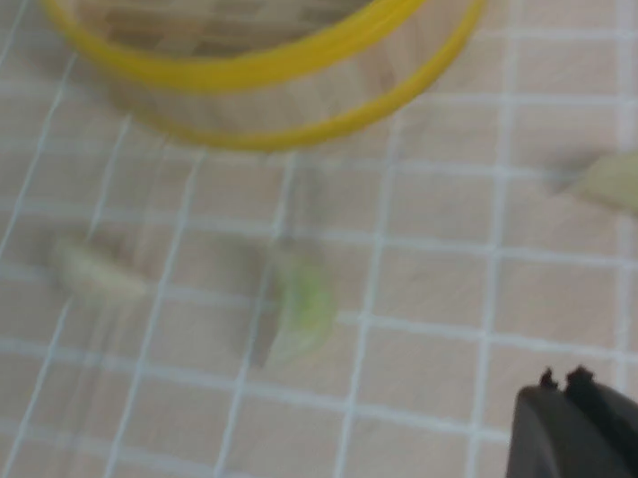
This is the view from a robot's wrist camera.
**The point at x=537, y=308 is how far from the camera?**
34.0 centimeters

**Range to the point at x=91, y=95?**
45.9 centimeters

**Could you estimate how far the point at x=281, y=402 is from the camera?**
34.5 centimeters

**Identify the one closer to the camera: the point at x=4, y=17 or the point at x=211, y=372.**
The point at x=211, y=372

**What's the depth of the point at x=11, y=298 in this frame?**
40.5 centimeters

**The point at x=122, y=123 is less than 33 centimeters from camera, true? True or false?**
False

